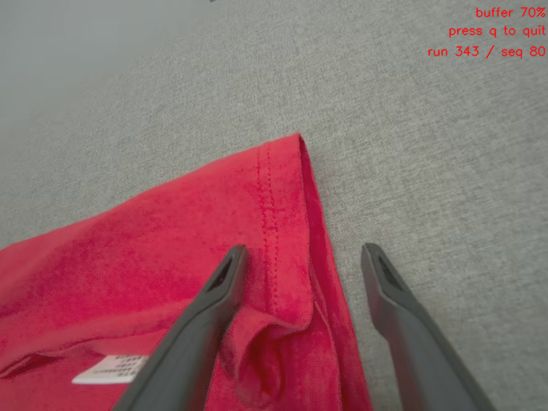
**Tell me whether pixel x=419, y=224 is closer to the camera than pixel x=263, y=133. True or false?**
True.

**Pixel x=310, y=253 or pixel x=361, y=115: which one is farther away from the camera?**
pixel x=361, y=115

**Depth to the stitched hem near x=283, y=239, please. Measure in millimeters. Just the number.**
107

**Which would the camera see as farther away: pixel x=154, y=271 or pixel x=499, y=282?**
pixel x=154, y=271

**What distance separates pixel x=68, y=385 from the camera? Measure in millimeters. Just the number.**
120

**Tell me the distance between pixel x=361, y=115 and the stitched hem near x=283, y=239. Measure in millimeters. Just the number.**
71

